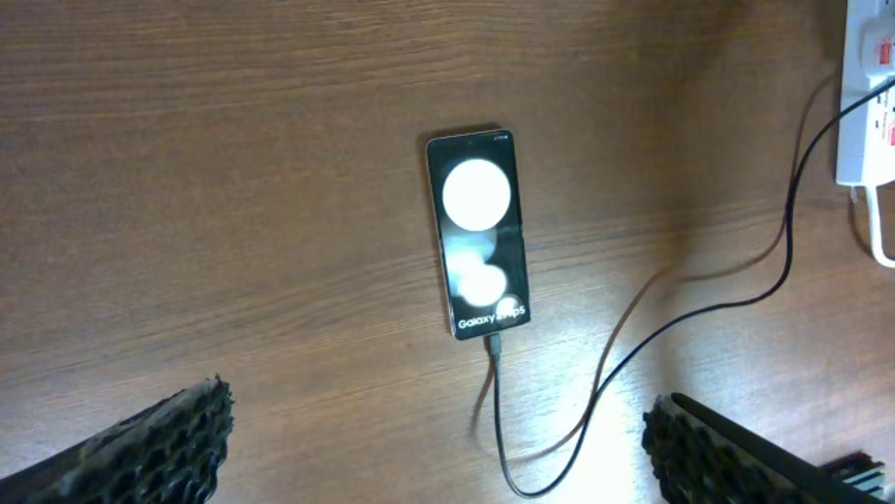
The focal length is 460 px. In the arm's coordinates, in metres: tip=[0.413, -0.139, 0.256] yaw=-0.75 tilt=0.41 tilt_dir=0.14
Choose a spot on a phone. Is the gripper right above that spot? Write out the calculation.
Phone: at (470, 160)
Where the gripper would land: (356, 249)
Error right in the image ≈ 0.087 m
Error up in the image ≈ 0.069 m
Image right, in the arm's axes = (cos(yaw), sin(yaw)) = (cos(-0.75), sin(-0.75)) = (0.732, -0.682)
Image up, in the arm's axes = (-sin(yaw), cos(yaw)) = (0.682, 0.732)
Move = error right · image right + error up · image up = 0.087 · (0.732, -0.682) + 0.069 · (0.682, 0.732) = (0.111, -0.009) m
New position = tip + move = (0.413, -0.139) + (0.111, -0.009) = (0.524, -0.148) m
Length of the move = √(0.111² + (-0.009)²) = 0.111 m
Lined up (within 0.02 m)? 0.111 ≥ 0.02, so no
